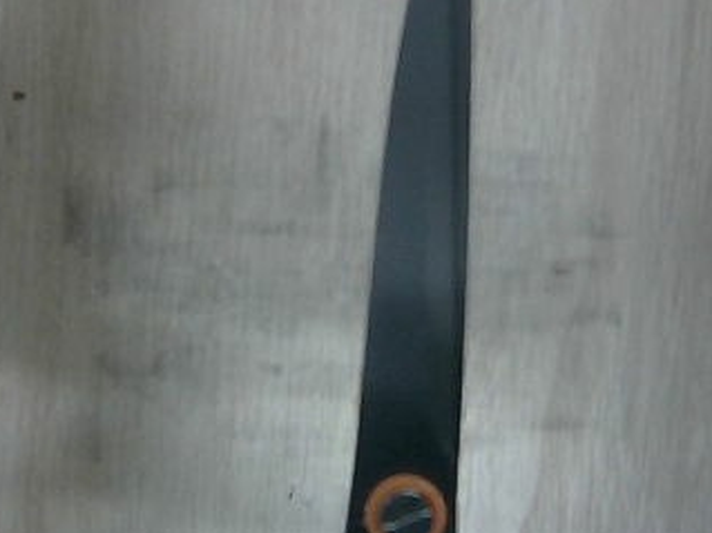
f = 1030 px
<question>depth of the spot at pixel <65, 502></question>
<answer>About 21.0 cm.</answer>
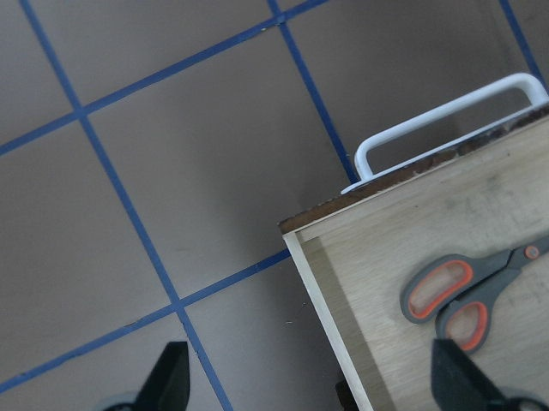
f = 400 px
<question>depth of the spot at pixel <202, 50></question>
<answer>About 43.9 cm.</answer>
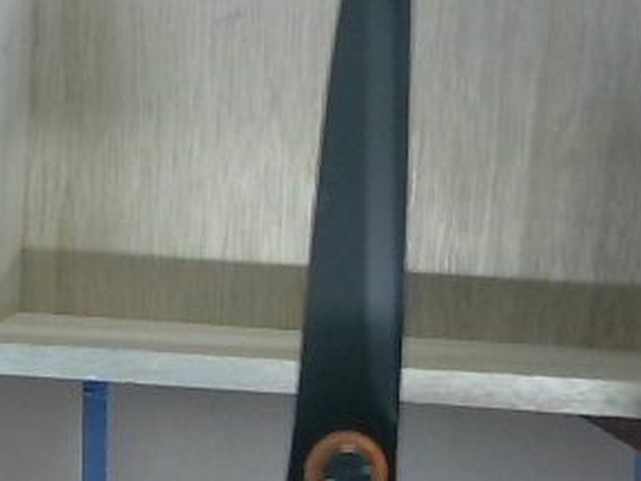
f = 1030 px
<question>depth of the spot at pixel <595, 7></question>
<answer>About 31.0 cm.</answer>
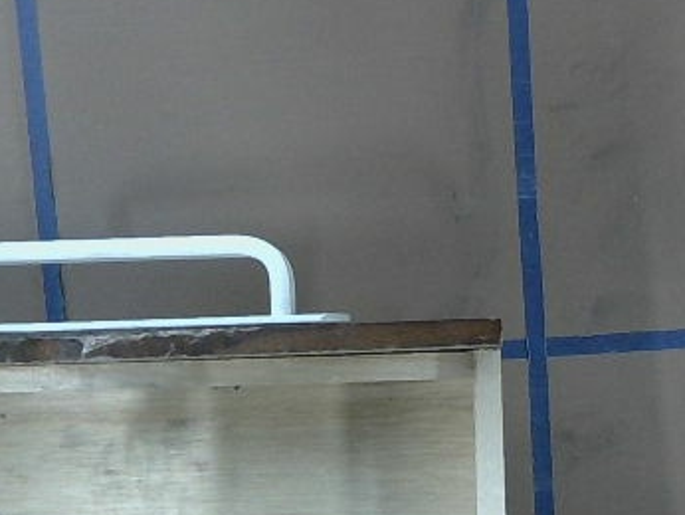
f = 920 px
<question>depth of the spot at pixel <561, 157></question>
<answer>About 45.3 cm.</answer>
